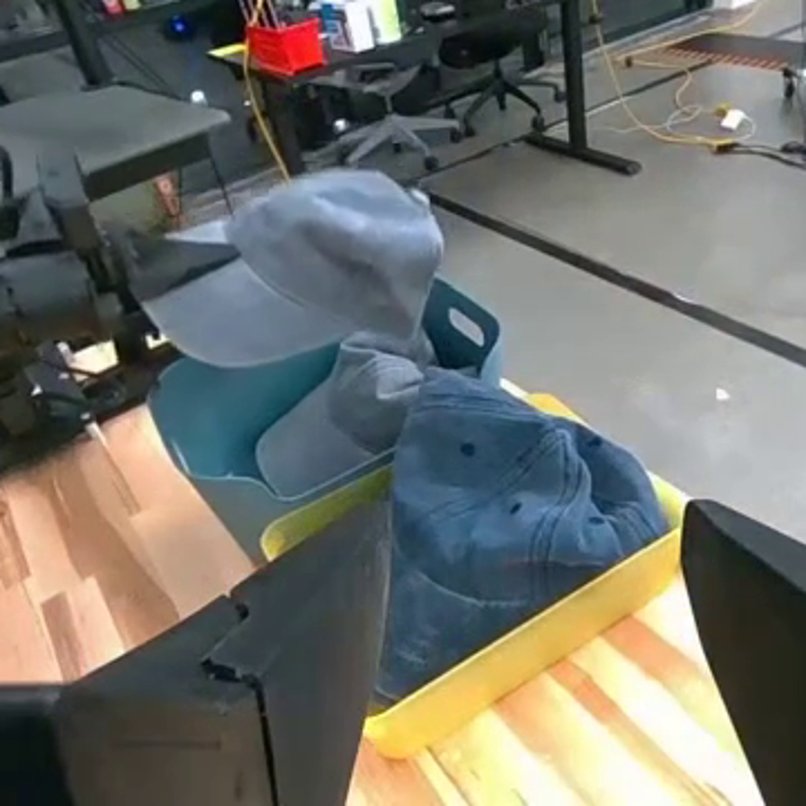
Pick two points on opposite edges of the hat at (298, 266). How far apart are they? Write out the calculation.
Physical span ≈ 18.5 cm
Endpoints: (168, 291), (441, 240)
Span in the image = sqrt((441 - 168)^2 + (291 - 240)^2) = 278 px
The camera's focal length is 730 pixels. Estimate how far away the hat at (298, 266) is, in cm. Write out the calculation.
Distance = focal length * physical span / span in the image = 730 * 18.5 / 278 = 48.6 cm
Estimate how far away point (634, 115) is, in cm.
396.4
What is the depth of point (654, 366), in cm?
216.2
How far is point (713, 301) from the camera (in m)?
2.39
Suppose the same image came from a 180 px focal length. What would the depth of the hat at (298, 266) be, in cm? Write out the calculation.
Distance = focal length * physical span / span in the image = 180 * 18.5 / 278 = 12.0 cm
